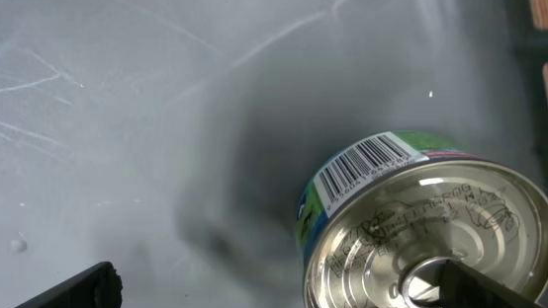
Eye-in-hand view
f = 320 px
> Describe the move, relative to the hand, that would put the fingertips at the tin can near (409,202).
3.6cm to the right, 2.4cm up, 0.4cm forward
